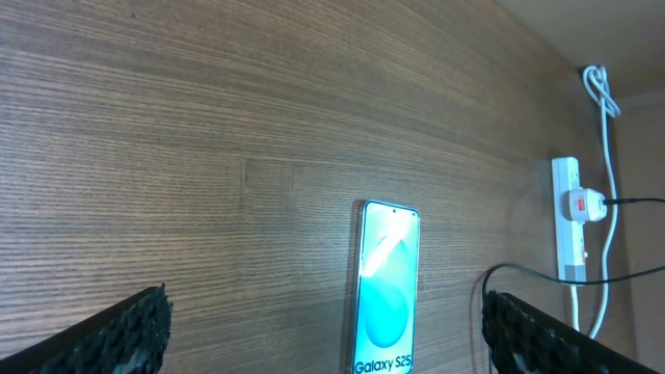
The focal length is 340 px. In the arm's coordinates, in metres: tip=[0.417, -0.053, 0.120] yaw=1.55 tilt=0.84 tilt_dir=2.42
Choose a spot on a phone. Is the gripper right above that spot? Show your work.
Phone: pixel (389, 230)
Spot straight below the gripper: (199, 270)
Gap right in the picture ≈ 0.155 m
Gap up in the picture ≈ 0.028 m
Picture right, in the arm's axes = (cos(yaw), sin(yaw)) = (cos(1.55), sin(1.55)) = (0.021, 1.000)
Picture up, in the arm's axes = (-sin(yaw), cos(yaw)) = (-1.000, 0.021)
Move = gap right · picture right + gap up · picture up = 0.155 · (0.021, 1.000) + 0.028 · (-1.000, 0.021) = (-0.025, 0.156) m
New position = tip + move = (0.417, -0.053) + (-0.025, 0.156) = (0.392, 0.103) m
Length of the move = √((-0.025)² + 0.156²) = 0.158 m
Lined up (within 0.02 m)? 0.158 ≥ 0.02, so no
